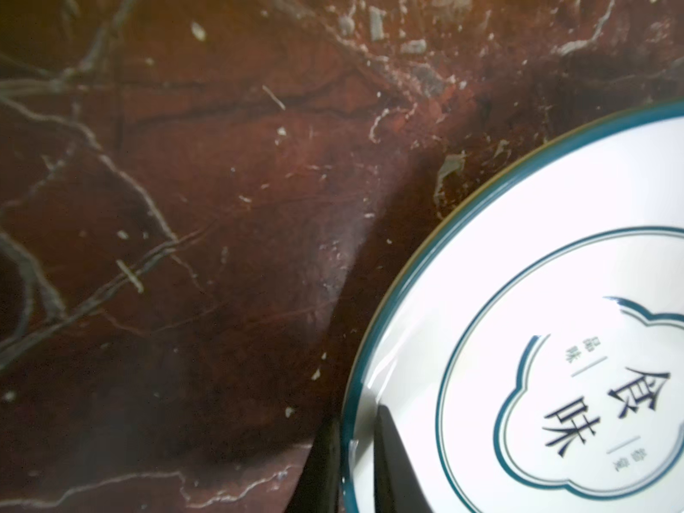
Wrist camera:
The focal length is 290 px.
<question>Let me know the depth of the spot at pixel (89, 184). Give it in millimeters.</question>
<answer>71</answer>
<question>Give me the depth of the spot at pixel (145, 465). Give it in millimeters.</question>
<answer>91</answer>
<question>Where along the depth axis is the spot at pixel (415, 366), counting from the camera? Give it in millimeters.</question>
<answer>93</answer>
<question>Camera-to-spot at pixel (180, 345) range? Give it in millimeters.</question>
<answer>85</answer>
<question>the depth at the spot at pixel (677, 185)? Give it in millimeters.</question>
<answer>82</answer>
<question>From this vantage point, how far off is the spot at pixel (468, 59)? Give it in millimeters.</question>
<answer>84</answer>
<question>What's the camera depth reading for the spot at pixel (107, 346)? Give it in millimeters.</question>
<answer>81</answer>
